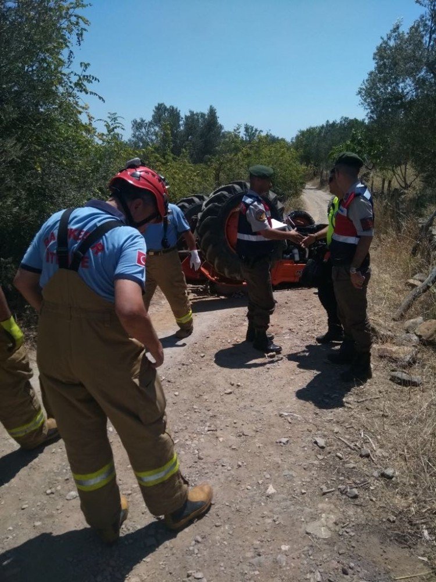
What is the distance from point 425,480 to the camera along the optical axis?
2.74 meters

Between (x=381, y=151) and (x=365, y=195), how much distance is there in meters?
11.9

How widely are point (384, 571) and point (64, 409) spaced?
1.76 meters

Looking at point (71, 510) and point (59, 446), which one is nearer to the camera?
point (71, 510)

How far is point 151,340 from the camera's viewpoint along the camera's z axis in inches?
80.7

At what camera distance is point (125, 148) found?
368 inches

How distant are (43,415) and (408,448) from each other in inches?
101

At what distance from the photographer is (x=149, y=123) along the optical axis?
33.3m

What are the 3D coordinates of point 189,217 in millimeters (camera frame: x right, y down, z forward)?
(-426, -1102, 6922)

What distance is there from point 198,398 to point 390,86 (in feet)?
40.2

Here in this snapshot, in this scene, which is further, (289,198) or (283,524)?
(289,198)

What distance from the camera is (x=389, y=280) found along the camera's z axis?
6562 millimetres

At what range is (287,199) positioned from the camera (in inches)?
797

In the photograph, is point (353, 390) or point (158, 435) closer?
point (158, 435)

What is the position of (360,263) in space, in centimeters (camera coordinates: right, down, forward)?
(118, -22, 378)

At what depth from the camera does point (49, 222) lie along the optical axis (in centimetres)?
218

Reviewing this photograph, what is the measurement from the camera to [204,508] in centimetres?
265

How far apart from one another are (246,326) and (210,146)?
24.8m

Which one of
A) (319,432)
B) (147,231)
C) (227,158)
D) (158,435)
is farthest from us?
(227,158)

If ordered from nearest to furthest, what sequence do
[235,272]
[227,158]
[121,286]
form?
[121,286] < [235,272] < [227,158]

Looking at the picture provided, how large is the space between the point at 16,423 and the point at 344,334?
292 centimetres

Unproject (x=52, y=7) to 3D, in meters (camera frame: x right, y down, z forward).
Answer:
(-2.10, -3.59, 5.81)

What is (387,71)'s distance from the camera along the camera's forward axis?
42.9 ft
